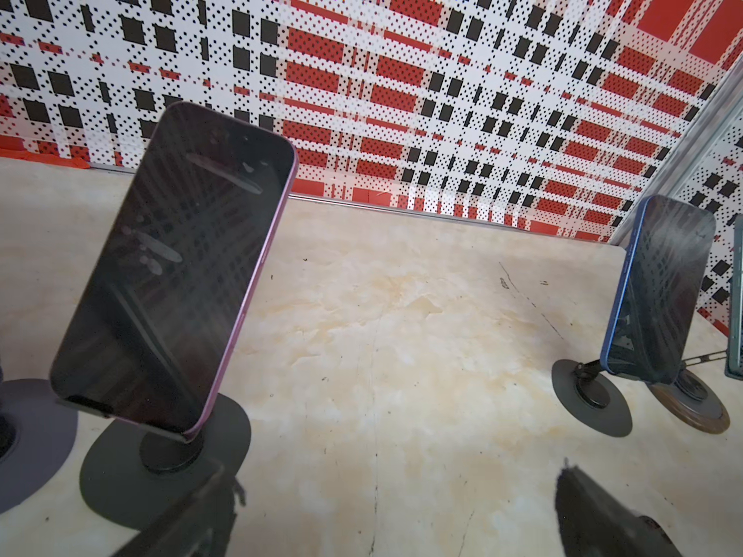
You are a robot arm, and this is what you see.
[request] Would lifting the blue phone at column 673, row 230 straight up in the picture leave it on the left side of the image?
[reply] No.
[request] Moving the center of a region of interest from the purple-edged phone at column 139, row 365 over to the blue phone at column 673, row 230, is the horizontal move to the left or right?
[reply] Right.
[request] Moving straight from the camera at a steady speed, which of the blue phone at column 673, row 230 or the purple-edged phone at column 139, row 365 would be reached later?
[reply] The blue phone.
